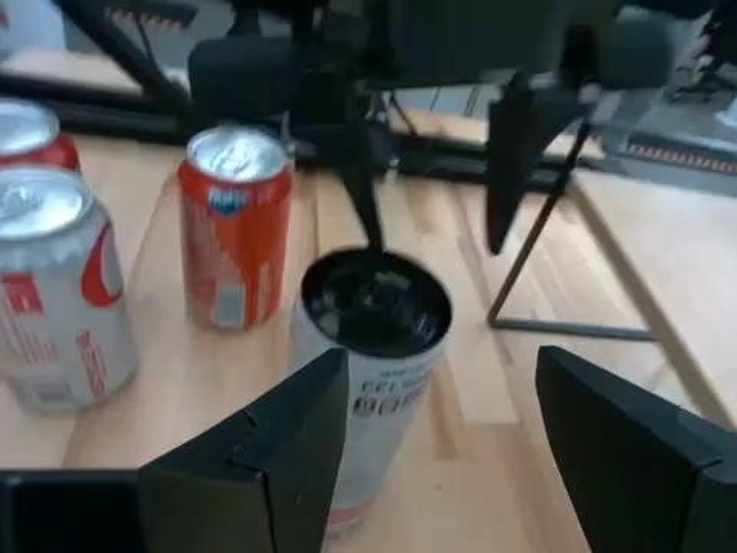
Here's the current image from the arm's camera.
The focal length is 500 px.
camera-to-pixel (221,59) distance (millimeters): 178
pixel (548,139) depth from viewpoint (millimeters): 207
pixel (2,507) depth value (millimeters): 37
